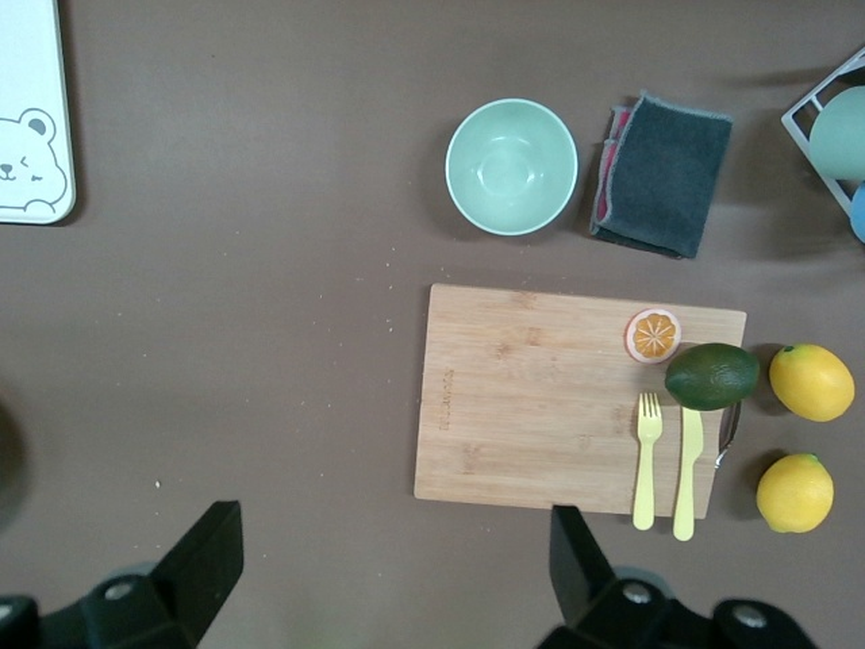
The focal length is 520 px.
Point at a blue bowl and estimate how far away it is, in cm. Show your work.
Pixel: (511, 165)
Endpoints: (512, 99), (512, 234)
Apparent span = 234 - 99 = 135 px
True span: about 12.0 cm
Distance = focal length * true span / apparent span = 520 * 12.0 / 135 = 46.2 cm
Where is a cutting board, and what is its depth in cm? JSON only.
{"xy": [533, 381], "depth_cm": 55.1}
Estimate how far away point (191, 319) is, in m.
0.56
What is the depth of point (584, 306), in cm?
53.7
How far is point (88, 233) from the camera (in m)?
0.54
